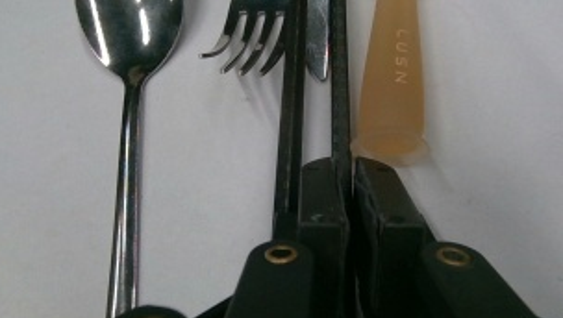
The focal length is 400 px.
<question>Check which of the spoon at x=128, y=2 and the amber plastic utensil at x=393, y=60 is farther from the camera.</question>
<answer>the spoon</answer>
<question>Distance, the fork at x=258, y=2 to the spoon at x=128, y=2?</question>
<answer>approx. 4.2 centimetres</answer>
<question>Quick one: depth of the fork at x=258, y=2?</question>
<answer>approx. 14.0 centimetres</answer>
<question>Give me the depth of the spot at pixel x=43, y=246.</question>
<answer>approx. 11.6 centimetres</answer>
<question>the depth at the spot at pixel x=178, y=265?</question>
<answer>approx. 11.0 centimetres</answer>
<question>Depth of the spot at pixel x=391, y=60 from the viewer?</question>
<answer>approx. 11.3 centimetres</answer>
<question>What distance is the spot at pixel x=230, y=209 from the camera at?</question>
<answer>approx. 11.4 centimetres</answer>
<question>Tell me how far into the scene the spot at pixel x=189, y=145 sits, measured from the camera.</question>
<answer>approx. 12.4 centimetres</answer>
